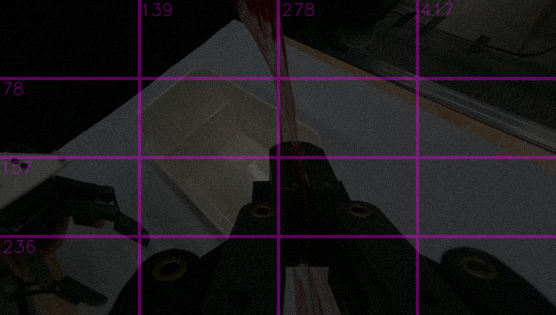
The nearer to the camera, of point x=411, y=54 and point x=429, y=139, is point x=429, y=139.
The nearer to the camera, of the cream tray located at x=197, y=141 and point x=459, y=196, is point x=459, y=196.
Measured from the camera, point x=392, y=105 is 41.5 cm away.
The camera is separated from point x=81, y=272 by 38.0 cm.
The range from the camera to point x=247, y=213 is 7.1 cm.
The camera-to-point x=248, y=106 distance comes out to 38.5 cm.
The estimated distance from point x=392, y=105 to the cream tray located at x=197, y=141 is 28.5 cm.
